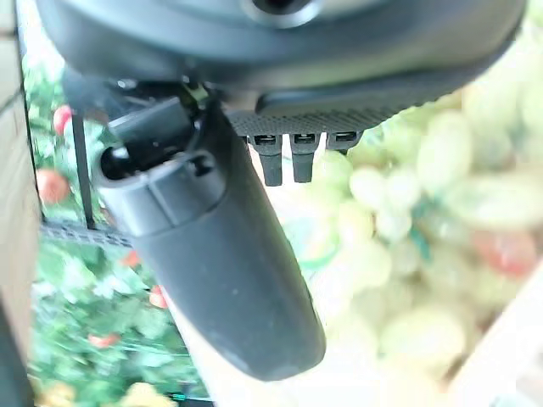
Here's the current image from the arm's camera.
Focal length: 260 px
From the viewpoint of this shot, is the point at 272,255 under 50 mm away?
nope

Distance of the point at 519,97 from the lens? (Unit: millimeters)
123 mm, roughly.

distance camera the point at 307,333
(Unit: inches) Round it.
Its depth is about 3 in.

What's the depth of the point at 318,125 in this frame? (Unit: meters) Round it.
It's about 0.07 m away.

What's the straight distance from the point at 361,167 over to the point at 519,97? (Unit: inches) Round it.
Close to 3 in.

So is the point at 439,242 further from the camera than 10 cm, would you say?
yep

